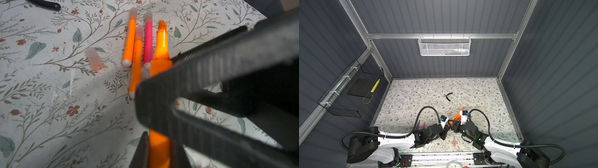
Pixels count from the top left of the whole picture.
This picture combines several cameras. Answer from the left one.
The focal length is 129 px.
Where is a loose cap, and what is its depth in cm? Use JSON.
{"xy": [93, 59], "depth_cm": 20.5}
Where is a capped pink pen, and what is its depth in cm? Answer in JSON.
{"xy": [147, 40], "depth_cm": 24.3}
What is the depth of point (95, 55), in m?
0.21
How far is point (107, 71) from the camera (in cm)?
20.7
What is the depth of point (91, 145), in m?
0.16
